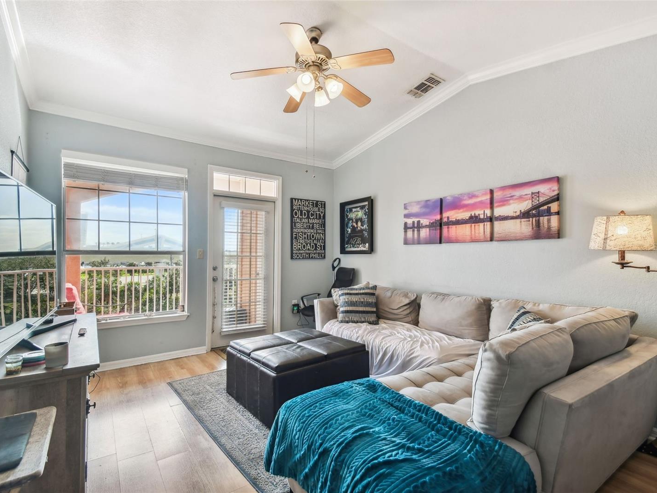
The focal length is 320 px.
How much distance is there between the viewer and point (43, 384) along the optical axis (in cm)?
133

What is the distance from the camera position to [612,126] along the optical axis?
2.41 metres

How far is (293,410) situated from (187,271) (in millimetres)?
2807

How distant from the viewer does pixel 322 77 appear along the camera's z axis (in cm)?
251

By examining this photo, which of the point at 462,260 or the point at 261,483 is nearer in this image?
the point at 261,483

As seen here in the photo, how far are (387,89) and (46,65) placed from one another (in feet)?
9.80

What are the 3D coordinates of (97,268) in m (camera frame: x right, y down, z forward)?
(-2.51, 0.24, 3.39)

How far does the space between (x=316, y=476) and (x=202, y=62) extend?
9.78ft

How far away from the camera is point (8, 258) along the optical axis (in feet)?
4.48

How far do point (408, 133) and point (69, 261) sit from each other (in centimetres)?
407

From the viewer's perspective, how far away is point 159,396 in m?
2.77

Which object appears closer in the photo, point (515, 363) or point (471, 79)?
point (515, 363)

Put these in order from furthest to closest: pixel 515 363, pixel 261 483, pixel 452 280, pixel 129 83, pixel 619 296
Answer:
pixel 452 280 > pixel 129 83 > pixel 619 296 > pixel 261 483 > pixel 515 363

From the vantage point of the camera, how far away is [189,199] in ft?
12.7

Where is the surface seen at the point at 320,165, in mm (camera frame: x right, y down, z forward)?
(-140, -1302, 5104)

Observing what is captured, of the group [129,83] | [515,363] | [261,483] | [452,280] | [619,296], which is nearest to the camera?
[515,363]

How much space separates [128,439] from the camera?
6.97 ft

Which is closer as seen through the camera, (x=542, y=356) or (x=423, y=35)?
(x=542, y=356)

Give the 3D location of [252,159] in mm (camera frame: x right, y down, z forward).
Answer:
(-1079, -1228, 4441)

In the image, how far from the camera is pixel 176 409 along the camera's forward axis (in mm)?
2545

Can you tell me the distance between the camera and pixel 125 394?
2771 millimetres

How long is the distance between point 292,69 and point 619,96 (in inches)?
95.5

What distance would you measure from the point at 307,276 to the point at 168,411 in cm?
274
